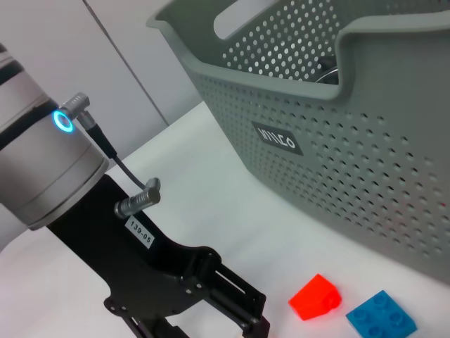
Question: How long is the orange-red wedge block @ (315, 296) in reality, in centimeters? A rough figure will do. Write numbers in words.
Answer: Three centimetres

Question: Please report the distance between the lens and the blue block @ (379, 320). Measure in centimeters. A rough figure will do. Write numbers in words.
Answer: Twenty-seven centimetres

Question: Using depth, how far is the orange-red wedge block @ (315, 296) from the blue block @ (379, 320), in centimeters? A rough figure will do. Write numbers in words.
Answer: Four centimetres

